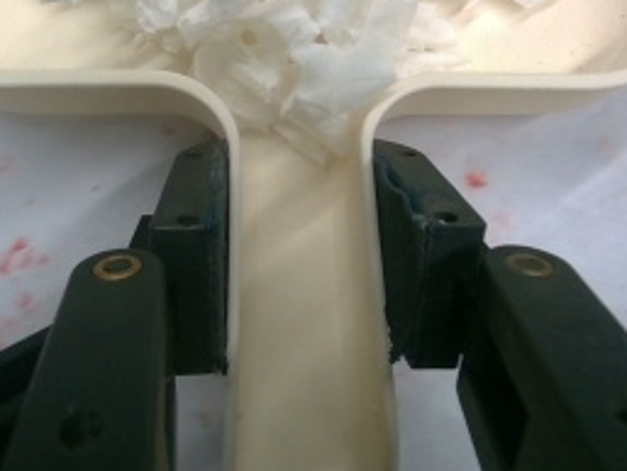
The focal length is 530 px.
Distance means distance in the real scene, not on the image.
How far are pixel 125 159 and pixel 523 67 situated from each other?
87 millimetres

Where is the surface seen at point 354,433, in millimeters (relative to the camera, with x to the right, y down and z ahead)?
(7, 34, 94)

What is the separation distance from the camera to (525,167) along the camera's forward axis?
0.419 feet

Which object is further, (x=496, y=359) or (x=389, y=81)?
(x=389, y=81)

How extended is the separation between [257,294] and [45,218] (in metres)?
0.052

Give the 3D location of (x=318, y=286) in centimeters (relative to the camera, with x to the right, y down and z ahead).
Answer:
(0.1, 0.9, 9.8)

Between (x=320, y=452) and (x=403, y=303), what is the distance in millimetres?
33

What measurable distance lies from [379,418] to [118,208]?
6.9 centimetres

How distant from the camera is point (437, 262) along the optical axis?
2.92 inches

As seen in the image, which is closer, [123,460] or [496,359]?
[123,460]

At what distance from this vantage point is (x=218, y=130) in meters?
0.095

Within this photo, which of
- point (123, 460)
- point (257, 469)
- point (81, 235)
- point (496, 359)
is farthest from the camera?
point (81, 235)

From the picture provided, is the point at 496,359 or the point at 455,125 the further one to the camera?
the point at 455,125

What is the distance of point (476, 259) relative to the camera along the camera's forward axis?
75 millimetres

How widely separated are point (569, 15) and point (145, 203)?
9.9 centimetres

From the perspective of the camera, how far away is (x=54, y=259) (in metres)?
0.110

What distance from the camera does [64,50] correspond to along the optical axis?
101 millimetres

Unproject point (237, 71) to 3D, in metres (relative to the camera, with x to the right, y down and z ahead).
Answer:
(-0.015, -0.031, 0.099)

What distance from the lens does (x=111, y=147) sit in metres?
0.115

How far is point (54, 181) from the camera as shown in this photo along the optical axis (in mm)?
112

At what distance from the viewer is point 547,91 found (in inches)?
3.97

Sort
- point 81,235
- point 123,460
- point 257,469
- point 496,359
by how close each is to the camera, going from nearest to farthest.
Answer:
point 123,460 < point 496,359 < point 257,469 < point 81,235

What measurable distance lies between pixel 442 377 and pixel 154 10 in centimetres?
9.5
